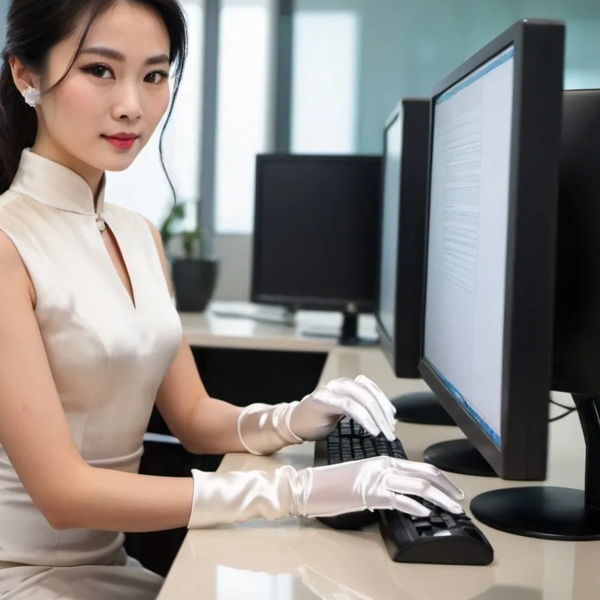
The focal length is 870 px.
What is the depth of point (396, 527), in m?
0.761
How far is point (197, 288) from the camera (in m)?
2.463
